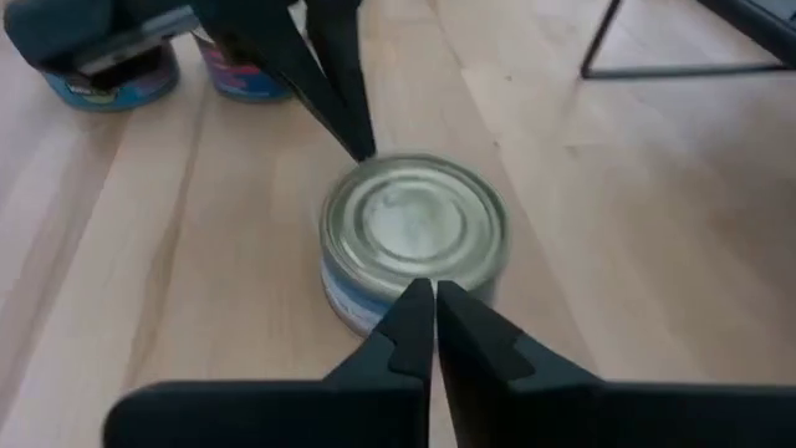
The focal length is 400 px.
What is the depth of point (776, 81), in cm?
34.3
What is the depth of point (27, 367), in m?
0.164
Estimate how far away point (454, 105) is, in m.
0.296
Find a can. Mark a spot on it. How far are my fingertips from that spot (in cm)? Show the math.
Where the fingertips would meet: at (438, 295), depth ~ 10.9 cm
Can: at (413, 215), depth ~ 16.6 cm
Forward = object depth - fingertip depth = 16.6 - 10.9 = 5.7 cm
Right of the fingertips ~ -0.5 cm
Down from the fingertips ~ -2.3 cm
Distance = sqrt(forward**2 + right**2 + down**2) = sqrt(5.7**2 + (-0.5)**2 + (-2.3)**2) = 6.2 cm
